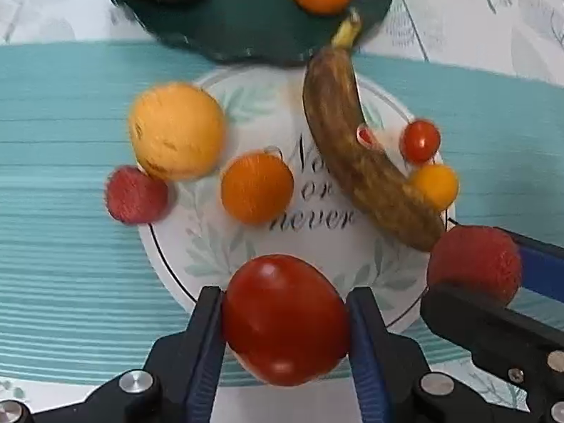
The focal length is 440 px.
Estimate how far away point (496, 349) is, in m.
0.103
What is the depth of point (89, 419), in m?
0.064
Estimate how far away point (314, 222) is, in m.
0.257
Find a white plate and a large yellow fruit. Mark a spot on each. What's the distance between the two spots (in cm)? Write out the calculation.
White plate: at (238, 103), depth ≈ 28.4 cm
Large yellow fruit: at (176, 132), depth ≈ 21.4 cm
Gap across the image ≈ 3.7 cm
Depth gap = 28.4 - 21.4 = 7.0 cm
Distance = √(gap across the image² + depth gap²) = √(3.7² + 7.0²) = 7.9 cm
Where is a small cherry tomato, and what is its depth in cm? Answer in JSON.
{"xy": [420, 140], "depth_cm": 27.1}
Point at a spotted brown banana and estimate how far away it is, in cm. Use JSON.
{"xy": [363, 157], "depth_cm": 24.3}
